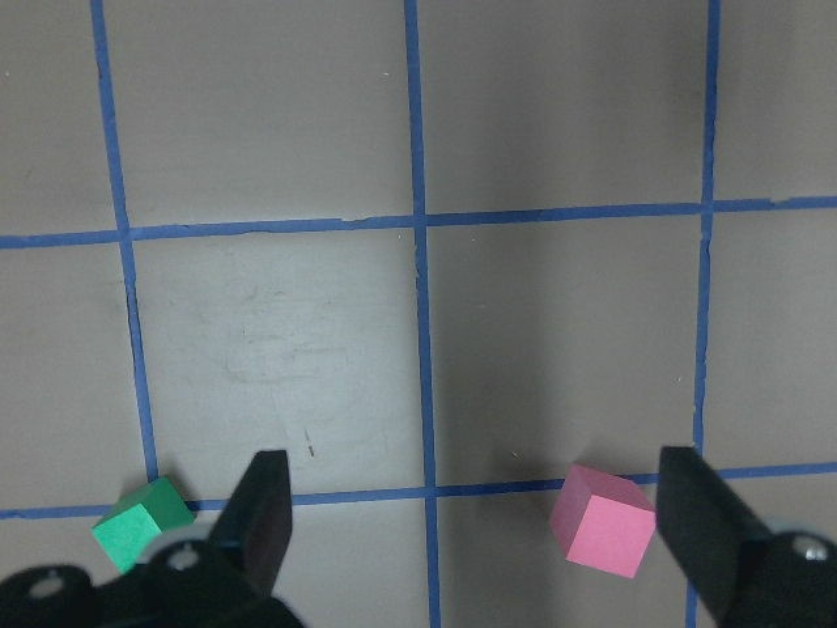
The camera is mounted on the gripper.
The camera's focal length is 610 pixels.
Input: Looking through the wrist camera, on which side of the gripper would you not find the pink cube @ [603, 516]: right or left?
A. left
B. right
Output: A
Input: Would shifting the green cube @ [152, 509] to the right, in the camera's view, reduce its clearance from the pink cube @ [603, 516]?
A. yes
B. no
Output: A
